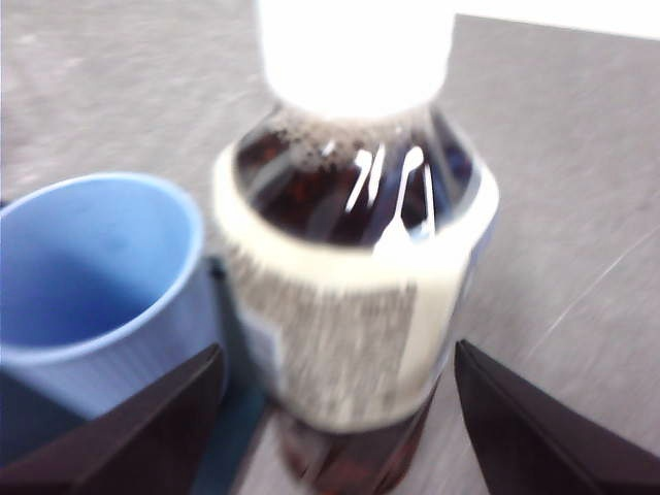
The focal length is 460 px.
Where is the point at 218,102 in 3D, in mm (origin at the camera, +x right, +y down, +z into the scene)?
(-108, -129, 419)

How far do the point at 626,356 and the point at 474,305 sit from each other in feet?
0.271

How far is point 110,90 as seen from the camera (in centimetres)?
43.1

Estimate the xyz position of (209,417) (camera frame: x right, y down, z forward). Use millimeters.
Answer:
(-30, 40, 110)

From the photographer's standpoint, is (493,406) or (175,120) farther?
(175,120)

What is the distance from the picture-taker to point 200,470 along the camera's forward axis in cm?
21.6

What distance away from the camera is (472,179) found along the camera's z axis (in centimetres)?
13.0

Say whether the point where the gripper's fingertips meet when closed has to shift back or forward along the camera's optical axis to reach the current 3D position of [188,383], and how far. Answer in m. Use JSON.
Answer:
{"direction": "back", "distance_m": 0.025}

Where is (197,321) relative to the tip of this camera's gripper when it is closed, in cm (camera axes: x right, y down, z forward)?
(-5.4, -0.2, 5.1)

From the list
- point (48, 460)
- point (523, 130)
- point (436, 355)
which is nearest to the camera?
point (48, 460)

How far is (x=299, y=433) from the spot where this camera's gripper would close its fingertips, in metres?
0.048

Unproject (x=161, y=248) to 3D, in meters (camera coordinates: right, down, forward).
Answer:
(-0.080, 0.001, 0.212)

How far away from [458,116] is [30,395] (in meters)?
0.362

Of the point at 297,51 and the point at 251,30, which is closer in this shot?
the point at 297,51

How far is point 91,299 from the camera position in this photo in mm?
215

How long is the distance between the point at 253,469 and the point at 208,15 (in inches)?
19.29

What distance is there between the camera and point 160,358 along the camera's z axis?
16.4 centimetres

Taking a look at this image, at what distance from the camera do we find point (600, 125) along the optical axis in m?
0.390

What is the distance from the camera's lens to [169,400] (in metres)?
0.091

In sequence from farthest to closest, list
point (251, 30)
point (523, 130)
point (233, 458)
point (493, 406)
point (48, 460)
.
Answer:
point (251, 30) > point (523, 130) > point (233, 458) > point (493, 406) > point (48, 460)

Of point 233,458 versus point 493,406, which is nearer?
point 493,406

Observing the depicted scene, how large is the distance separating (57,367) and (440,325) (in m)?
0.115

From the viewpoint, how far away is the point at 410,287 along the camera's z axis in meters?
0.087

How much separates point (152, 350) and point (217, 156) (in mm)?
242

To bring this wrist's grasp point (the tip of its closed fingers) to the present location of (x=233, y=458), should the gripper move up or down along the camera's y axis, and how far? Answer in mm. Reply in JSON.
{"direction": "down", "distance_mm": 70}

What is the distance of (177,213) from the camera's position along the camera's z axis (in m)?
0.189
